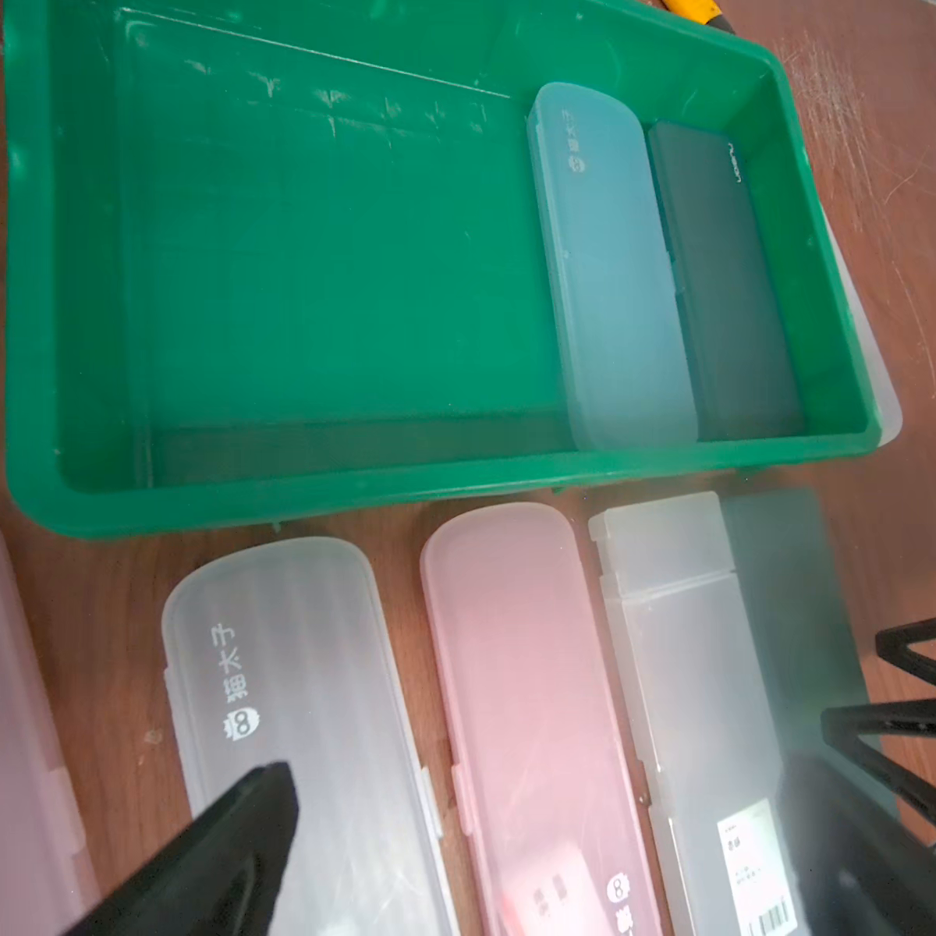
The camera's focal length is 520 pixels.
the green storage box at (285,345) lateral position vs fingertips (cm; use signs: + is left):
11.2
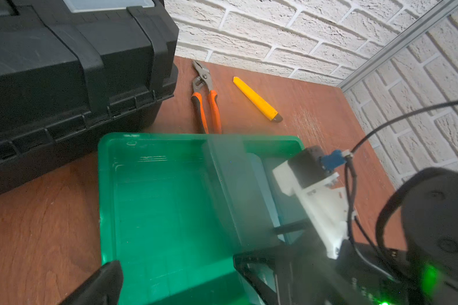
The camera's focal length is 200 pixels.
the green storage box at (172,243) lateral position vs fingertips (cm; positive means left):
6.0
